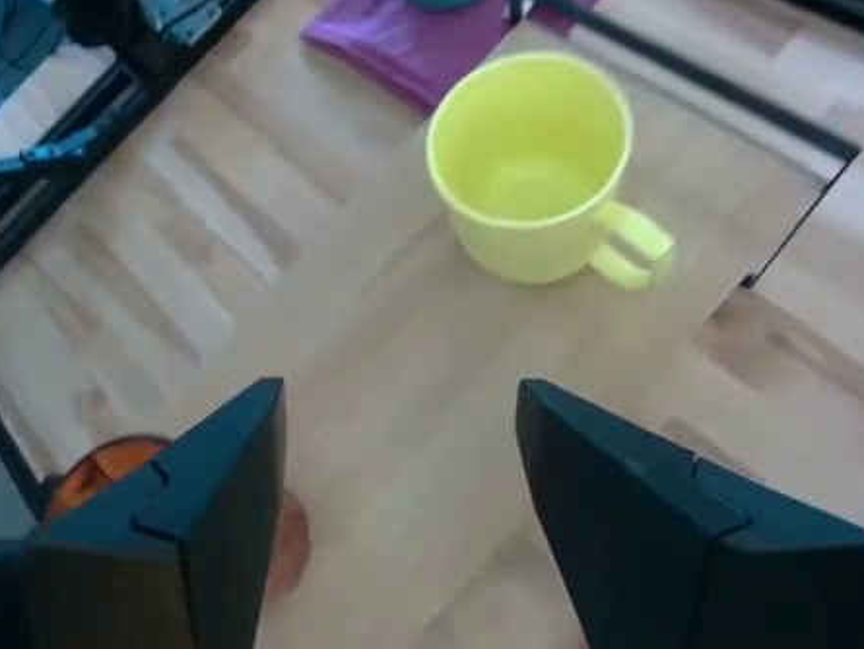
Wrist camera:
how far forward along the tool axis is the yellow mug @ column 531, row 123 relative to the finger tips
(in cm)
22.1 cm
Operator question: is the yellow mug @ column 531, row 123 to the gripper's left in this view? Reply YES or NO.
NO
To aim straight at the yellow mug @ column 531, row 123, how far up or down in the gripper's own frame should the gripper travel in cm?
up by 2.9 cm
